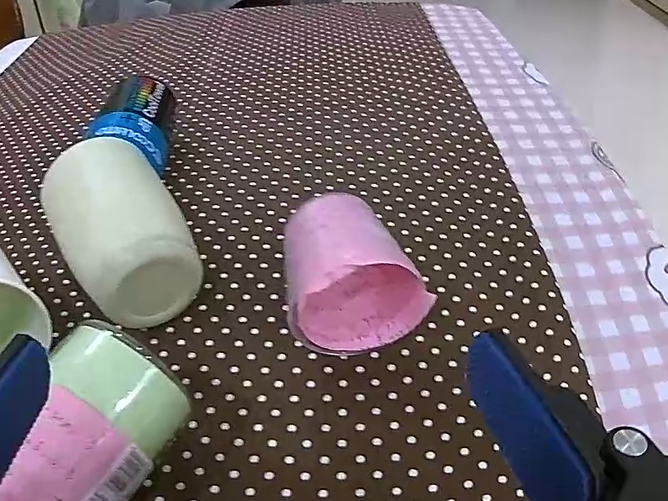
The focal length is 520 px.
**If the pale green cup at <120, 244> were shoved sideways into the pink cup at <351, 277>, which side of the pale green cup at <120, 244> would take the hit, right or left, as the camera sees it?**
right

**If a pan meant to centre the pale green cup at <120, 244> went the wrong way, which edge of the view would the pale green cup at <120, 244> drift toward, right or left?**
left

